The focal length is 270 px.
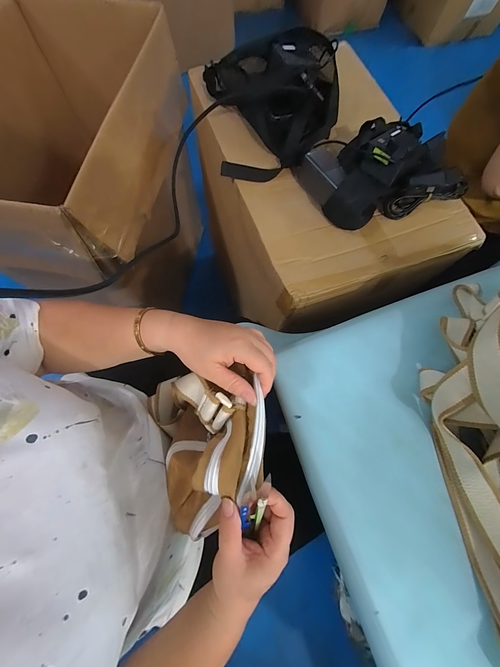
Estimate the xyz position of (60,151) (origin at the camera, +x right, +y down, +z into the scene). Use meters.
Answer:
(-0.759, -0.729, 1.066)

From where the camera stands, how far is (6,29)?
730mm

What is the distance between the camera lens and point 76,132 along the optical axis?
3.310 feet

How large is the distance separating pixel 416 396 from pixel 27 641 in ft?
1.378

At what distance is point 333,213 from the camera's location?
476mm

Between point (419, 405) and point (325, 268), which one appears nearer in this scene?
point (419, 405)

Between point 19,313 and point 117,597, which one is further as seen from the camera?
point 19,313

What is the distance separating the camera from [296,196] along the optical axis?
1.676 ft

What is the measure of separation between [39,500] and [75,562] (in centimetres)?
5.2

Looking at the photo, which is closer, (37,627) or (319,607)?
(37,627)

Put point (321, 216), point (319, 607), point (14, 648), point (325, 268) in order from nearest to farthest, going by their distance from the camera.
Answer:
point (14, 648) → point (325, 268) → point (321, 216) → point (319, 607)

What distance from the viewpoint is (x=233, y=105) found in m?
0.543

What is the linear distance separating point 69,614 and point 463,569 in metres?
0.386

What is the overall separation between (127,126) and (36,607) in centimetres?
71.6

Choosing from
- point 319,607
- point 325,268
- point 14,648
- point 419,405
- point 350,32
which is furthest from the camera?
point 350,32

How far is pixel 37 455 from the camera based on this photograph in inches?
8.07

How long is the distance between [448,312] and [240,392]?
325mm

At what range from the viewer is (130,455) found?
34.3cm

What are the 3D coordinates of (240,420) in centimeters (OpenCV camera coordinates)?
(-1.0, 9.1, 27.6)

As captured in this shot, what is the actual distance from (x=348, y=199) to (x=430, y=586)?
0.529 meters

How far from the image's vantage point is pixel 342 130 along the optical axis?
1.893 ft

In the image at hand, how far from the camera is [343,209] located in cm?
46.2

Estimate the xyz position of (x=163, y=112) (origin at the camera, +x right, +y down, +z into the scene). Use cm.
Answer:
(-22.8, -58.0, 69.8)
